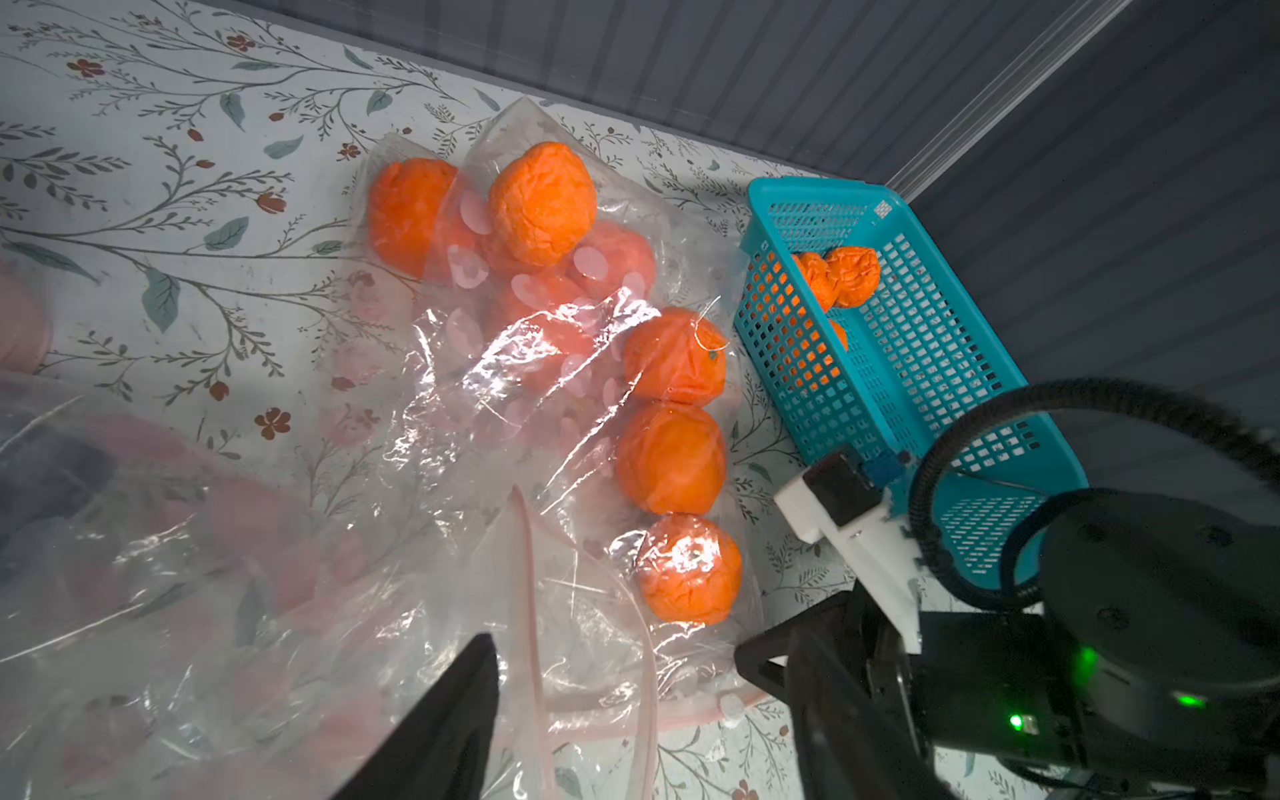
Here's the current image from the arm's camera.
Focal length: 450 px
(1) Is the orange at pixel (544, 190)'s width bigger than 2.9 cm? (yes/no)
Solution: Yes
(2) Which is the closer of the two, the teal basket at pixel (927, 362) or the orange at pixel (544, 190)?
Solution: The closer one is the orange.
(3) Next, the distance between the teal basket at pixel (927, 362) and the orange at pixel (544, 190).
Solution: That's roughly 462 mm.
